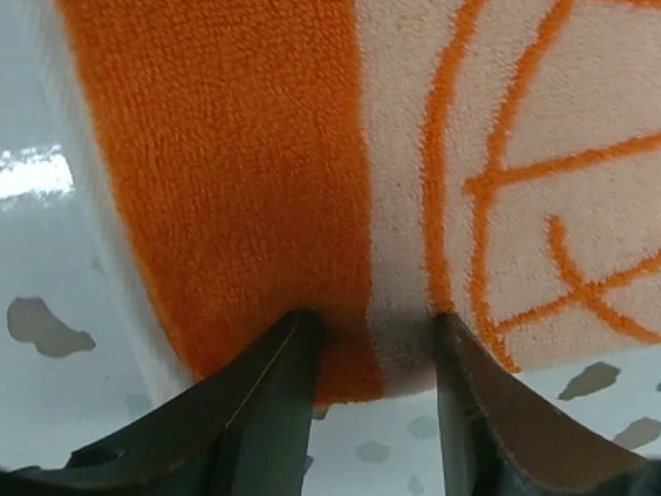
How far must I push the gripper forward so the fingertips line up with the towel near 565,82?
0.041 meters
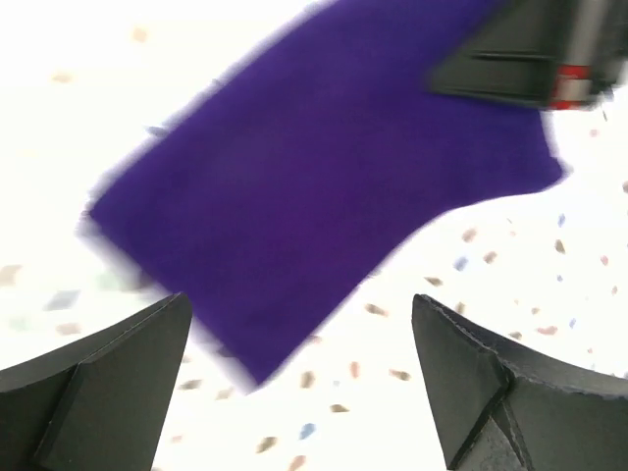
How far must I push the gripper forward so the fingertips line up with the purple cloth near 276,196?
0.112 meters
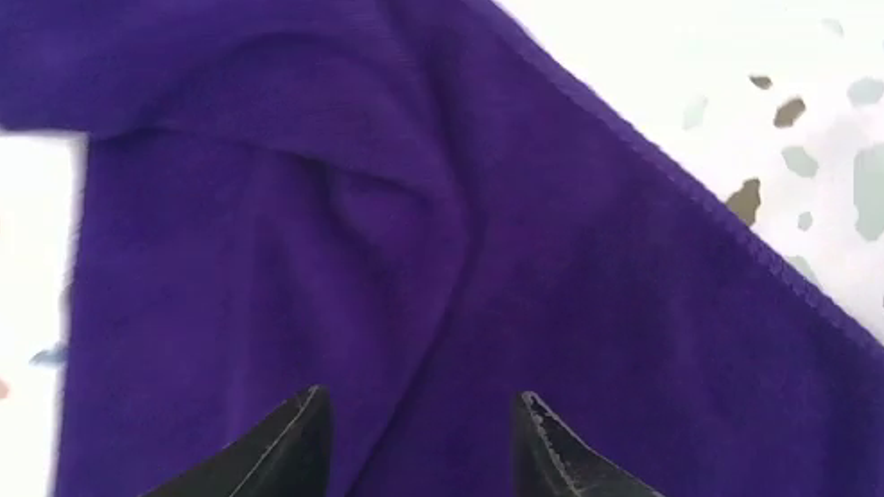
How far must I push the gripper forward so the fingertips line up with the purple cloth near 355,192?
0.075 meters
